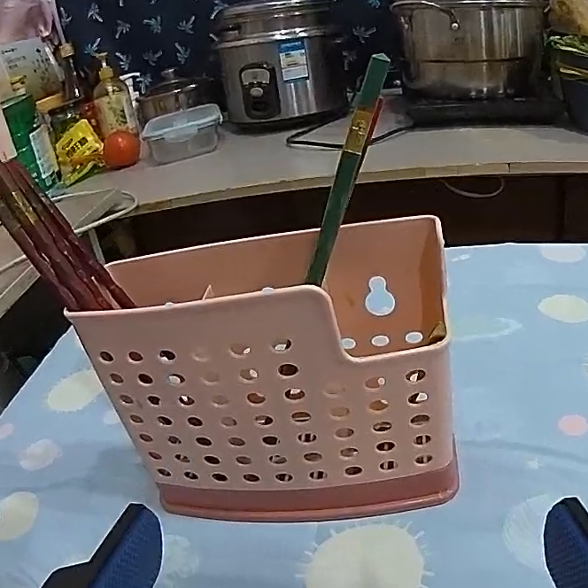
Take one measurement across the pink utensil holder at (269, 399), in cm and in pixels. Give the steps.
Physical size ≈ 15.9 cm
Opposite edges: (249, 238), (288, 520)
Apparent size = √((288 − 249)² + (520 − 238)²) = 285 px
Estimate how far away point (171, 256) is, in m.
0.286
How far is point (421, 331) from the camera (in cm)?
30.2
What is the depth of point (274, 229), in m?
0.870
